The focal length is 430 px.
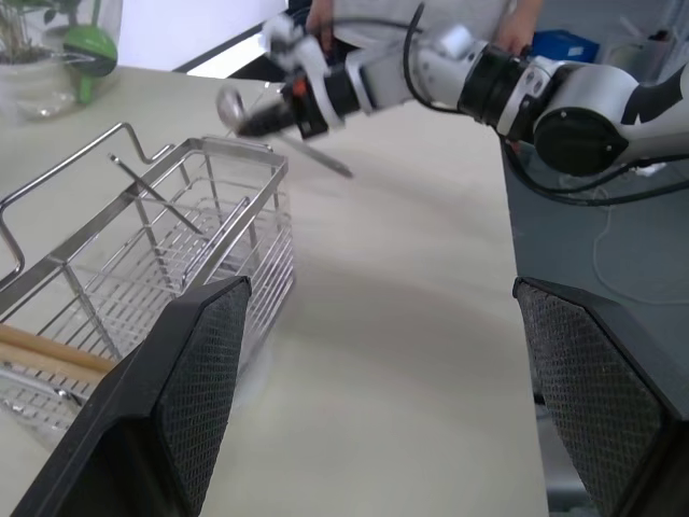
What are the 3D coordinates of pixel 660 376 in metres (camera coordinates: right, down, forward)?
(0.046, 0.017, 0.061)

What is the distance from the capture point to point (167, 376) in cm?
6.1

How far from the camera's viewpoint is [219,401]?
7.9 cm

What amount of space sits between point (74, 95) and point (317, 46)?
1.475 ft

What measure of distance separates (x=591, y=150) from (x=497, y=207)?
0.629ft

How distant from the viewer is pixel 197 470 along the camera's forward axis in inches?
2.70

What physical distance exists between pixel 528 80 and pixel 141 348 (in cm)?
33.8

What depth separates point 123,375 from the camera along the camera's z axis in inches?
2.48

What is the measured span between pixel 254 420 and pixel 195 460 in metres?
0.244

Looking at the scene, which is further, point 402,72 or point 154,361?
point 402,72

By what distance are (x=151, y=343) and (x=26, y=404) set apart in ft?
0.640

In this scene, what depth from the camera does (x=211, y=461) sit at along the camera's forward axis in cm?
7.4

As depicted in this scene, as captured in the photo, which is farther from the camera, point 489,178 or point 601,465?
point 489,178

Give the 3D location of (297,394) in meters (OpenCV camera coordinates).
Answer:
(-0.034, 0.097, 0.310)

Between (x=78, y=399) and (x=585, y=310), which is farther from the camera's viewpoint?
(x=78, y=399)

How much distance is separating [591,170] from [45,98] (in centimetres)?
69.3

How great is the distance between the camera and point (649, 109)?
0.923 ft

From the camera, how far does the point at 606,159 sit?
0.993 ft

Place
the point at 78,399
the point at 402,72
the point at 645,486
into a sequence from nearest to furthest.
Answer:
the point at 645,486 → the point at 78,399 → the point at 402,72

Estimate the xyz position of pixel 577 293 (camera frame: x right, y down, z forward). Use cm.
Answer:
(4.6, 0.6, 8.3)

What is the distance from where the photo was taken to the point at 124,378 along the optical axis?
6.2 cm

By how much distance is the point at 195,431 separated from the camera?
68 mm

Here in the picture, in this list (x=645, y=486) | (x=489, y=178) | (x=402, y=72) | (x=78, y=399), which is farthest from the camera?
(x=489, y=178)
